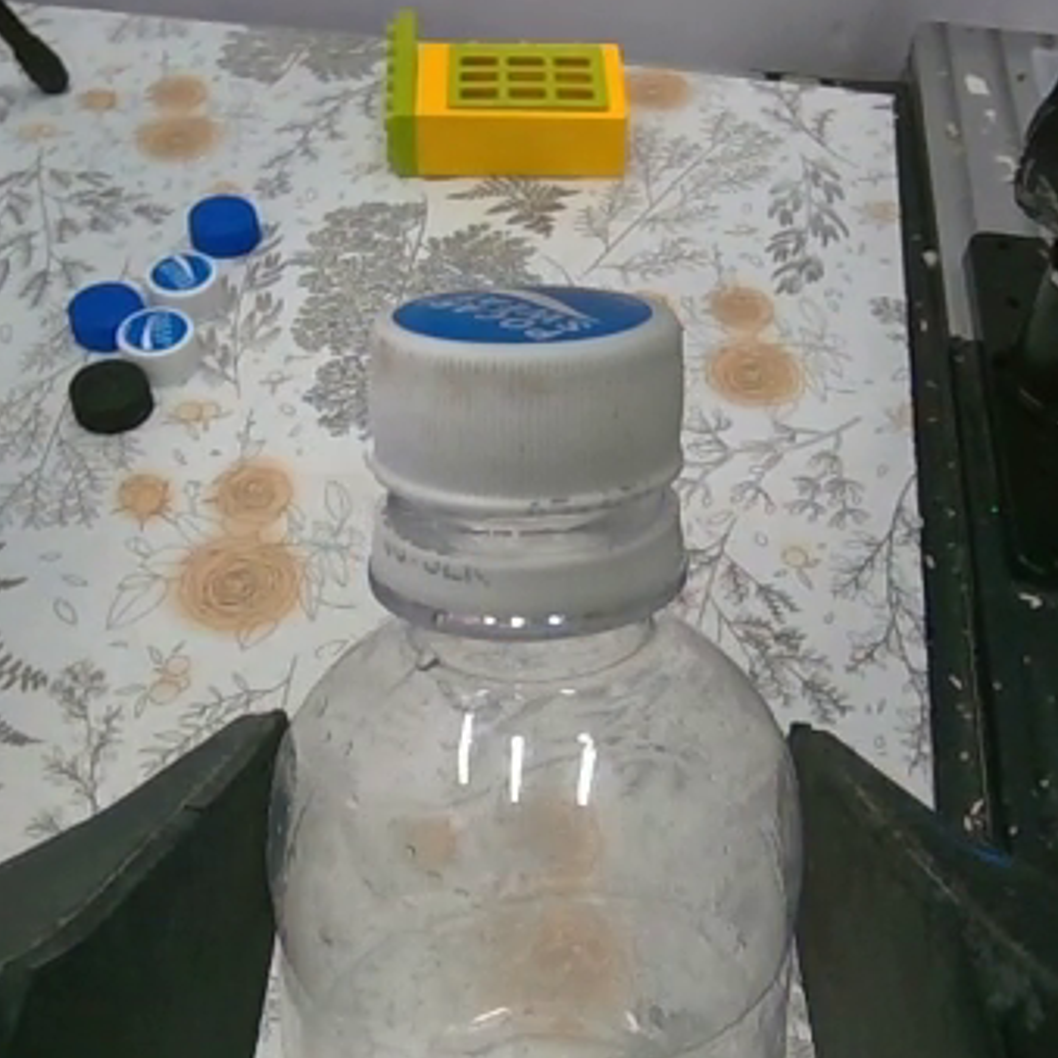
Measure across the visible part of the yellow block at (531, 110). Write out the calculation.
Real size: about 9.5 cm
Endpoints: (416, 110), (625, 110)
Size in the image = 625 - 416 = 209 px
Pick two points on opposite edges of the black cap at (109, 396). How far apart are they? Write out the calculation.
Real size: about 3.0 cm
Endpoints: (70, 396), (151, 396)
Size in the image = 151 - 70 = 81 px
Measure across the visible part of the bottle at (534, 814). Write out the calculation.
Real size: about 5.5 cm
Endpoints: (276, 814), (794, 814)
Size in the image = 794 - 276 = 518 px
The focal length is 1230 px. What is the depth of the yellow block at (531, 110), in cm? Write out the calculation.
Depth = focal length * real size / size in the image = 1230 * 9.5 / 209 = 55.9 cm
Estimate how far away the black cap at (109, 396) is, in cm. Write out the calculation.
Depth = focal length * real size / size in the image = 1230 * 3.0 / 81 = 45.6 cm
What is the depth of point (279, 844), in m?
0.131
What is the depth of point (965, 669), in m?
0.413
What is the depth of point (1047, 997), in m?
0.071
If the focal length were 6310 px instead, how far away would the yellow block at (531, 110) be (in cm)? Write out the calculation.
Depth = focal length * real size / size in the image = 6310 * 9.5 / 209 = 286.8 cm
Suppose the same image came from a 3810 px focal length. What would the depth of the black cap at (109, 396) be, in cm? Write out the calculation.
Depth = focal length * real size / size in the image = 3810 * 3.0 / 81 = 141.1 cm
